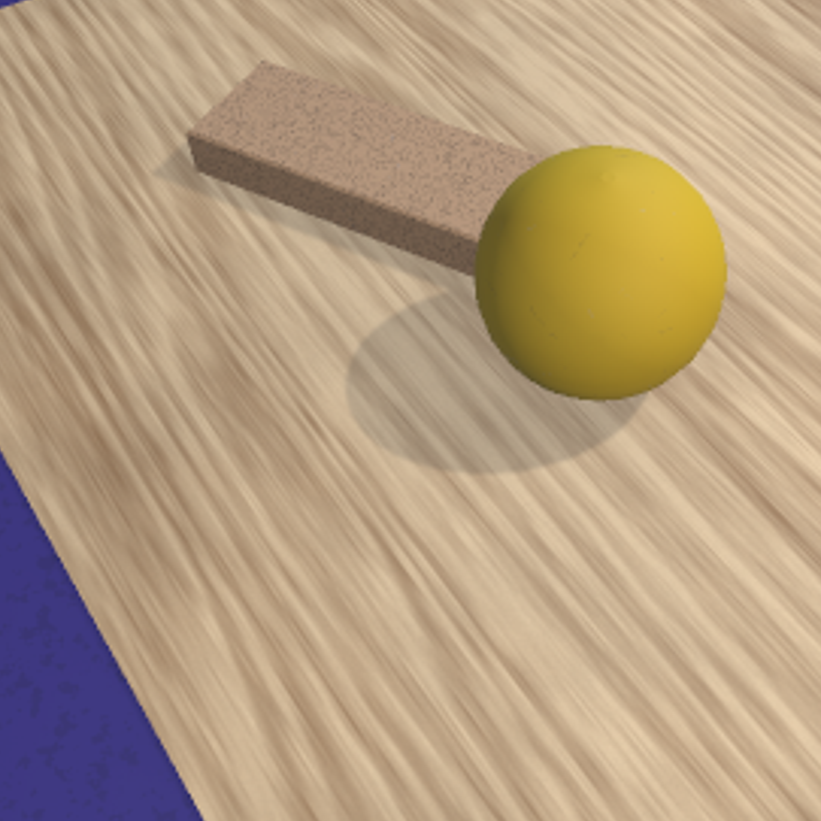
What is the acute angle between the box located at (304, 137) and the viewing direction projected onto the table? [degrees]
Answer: about 55 degrees
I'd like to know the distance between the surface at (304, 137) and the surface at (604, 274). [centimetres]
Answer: about 12 cm
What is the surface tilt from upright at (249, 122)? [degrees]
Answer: about 90 degrees
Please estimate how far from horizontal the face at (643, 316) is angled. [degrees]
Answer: about 64 degrees
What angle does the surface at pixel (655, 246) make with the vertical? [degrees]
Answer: about 53 degrees
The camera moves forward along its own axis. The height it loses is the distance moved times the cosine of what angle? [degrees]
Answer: about 38 degrees
